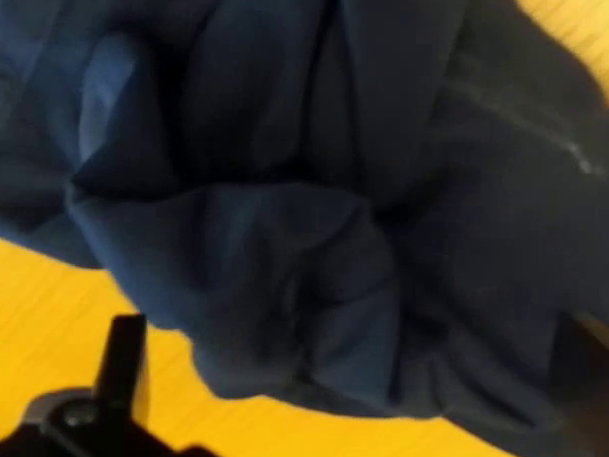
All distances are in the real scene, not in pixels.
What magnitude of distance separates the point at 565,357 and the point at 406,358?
0.354 ft

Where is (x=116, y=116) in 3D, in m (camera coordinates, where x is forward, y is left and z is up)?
(0.222, 0.057, 0.034)

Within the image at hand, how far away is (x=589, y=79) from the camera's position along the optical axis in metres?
0.26

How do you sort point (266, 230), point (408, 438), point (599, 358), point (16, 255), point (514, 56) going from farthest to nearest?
1. point (408, 438)
2. point (16, 255)
3. point (514, 56)
4. point (266, 230)
5. point (599, 358)

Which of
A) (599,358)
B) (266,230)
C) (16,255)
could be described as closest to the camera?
(599,358)

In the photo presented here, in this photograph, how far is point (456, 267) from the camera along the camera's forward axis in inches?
10.48

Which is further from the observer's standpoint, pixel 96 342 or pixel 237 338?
pixel 96 342

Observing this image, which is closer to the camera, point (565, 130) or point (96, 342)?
point (565, 130)

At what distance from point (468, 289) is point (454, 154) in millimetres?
48

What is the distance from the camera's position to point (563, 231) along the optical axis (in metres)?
0.26

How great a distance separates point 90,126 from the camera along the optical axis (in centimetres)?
23.1

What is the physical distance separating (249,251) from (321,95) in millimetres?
54

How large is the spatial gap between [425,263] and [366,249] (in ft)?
0.11

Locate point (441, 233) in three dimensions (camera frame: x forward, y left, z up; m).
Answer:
(0.264, -0.046, -0.002)

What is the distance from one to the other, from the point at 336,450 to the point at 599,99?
0.628 ft

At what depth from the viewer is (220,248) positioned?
22.5 centimetres

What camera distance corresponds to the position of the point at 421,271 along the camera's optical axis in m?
0.27

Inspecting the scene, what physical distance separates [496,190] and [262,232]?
84 millimetres

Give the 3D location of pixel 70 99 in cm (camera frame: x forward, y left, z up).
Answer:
(24.4, 7.8, 4.3)

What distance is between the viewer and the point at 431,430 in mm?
346

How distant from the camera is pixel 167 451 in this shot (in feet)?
0.32

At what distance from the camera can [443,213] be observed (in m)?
0.26
